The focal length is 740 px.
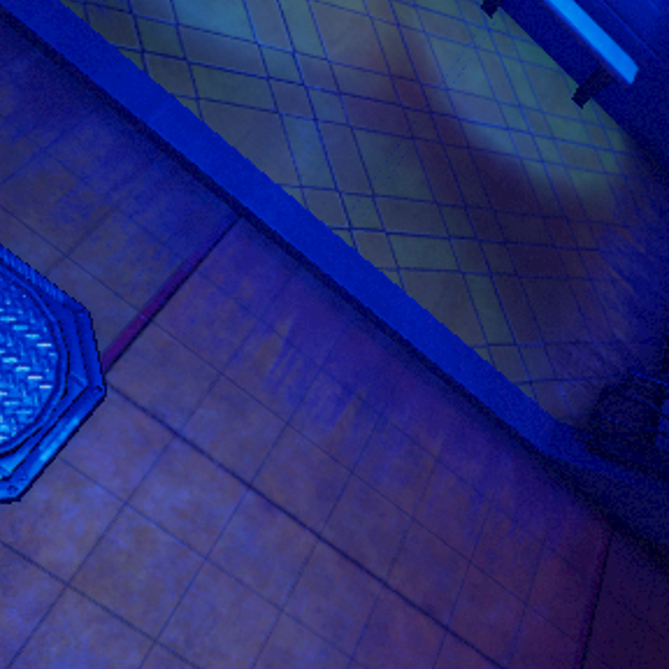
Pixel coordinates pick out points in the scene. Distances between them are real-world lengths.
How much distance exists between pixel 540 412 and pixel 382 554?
2638mm

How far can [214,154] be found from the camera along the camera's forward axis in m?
7.15

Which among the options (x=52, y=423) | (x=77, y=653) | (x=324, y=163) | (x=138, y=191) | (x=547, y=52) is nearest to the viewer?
(x=77, y=653)

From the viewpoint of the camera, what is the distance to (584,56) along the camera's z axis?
11.4 meters

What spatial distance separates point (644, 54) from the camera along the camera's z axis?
36.3ft

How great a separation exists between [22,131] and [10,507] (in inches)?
125

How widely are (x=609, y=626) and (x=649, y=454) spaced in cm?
181

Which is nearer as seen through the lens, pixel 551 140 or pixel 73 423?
pixel 73 423

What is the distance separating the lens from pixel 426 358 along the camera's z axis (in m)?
7.34

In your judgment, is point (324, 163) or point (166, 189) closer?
point (166, 189)

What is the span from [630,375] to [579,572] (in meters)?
2.07

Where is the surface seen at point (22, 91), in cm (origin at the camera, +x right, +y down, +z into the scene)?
(-259, -195, 656)

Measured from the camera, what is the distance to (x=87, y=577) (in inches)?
191

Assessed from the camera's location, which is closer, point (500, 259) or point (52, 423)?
point (52, 423)

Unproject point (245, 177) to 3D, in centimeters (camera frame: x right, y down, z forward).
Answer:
(-83, -140, 721)

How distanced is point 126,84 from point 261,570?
444 cm

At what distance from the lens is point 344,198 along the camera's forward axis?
7.83 m

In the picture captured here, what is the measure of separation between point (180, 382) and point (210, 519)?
1.14m

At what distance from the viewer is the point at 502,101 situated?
1033 centimetres

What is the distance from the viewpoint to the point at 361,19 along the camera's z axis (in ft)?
31.1

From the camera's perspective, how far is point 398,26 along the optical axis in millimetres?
9828

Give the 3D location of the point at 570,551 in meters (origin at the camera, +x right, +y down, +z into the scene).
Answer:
(2.37, 2.21, 7.21)

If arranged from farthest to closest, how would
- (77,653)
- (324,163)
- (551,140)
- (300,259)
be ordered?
(551,140)
(324,163)
(300,259)
(77,653)
